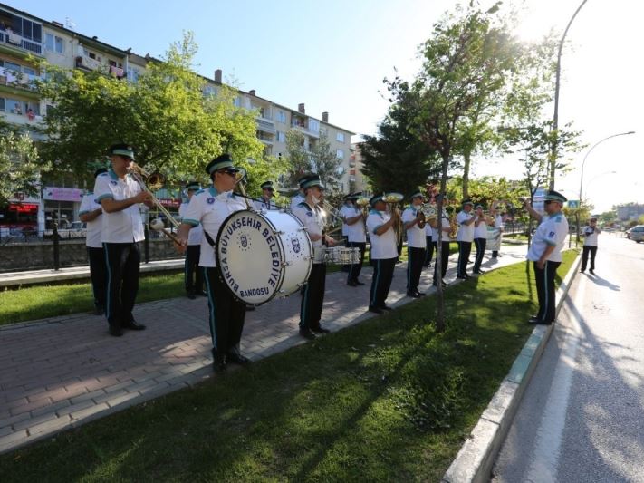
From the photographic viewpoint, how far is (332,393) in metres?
3.50

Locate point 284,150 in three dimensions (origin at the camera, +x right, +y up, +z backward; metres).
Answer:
(-5.07, 12.32, -53.12)

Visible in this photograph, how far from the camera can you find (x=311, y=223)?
479 centimetres

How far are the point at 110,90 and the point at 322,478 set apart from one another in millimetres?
15649

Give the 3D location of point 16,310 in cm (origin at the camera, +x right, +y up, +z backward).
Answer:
(-442, -100, -562)

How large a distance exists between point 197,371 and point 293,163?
110 ft

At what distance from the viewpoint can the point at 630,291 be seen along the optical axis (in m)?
10.5

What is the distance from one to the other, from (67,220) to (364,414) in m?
38.0

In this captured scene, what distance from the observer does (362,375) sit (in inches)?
154

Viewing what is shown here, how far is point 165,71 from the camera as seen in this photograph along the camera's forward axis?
18173 mm

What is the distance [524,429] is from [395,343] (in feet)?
5.59

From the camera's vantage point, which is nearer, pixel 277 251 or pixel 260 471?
pixel 260 471

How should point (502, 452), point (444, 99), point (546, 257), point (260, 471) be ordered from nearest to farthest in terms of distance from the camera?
1. point (260, 471)
2. point (502, 452)
3. point (444, 99)
4. point (546, 257)

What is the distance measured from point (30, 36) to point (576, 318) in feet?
130

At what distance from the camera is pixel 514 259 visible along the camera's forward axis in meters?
16.6

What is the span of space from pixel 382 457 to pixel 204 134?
1553cm

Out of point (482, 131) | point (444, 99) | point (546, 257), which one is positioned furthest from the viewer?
point (482, 131)

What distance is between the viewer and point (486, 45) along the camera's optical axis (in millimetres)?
5073

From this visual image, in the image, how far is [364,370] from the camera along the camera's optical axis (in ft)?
13.3

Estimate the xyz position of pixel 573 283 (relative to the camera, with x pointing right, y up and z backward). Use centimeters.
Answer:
(757, -125, -1181)

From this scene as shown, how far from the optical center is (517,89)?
6.48 metres

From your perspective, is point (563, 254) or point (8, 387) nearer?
point (8, 387)

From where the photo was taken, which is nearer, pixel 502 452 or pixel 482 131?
pixel 502 452
